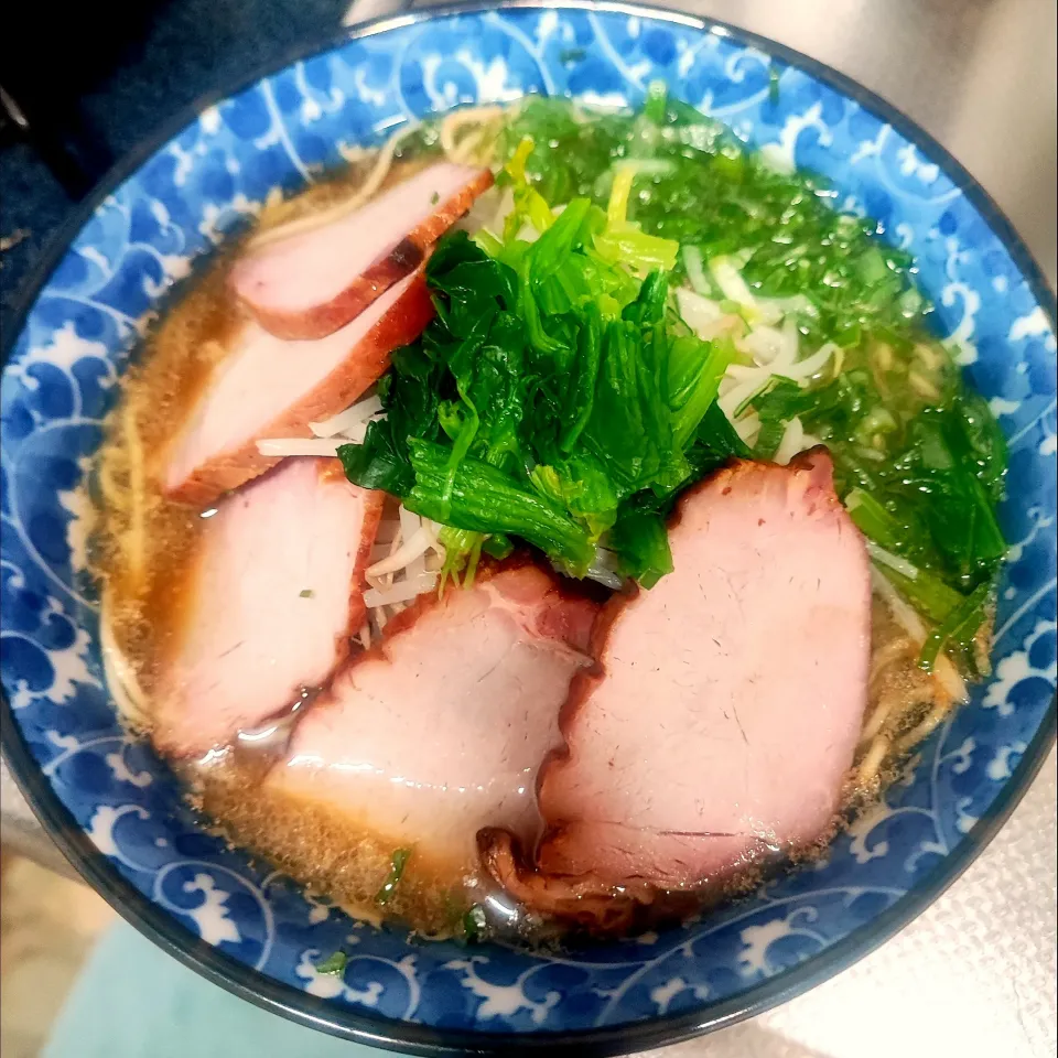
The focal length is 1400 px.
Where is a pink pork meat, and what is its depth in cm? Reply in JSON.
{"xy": [713, 698], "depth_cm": 26.7}
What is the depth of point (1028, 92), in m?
0.36
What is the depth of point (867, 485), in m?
0.29
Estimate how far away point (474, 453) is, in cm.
25.4
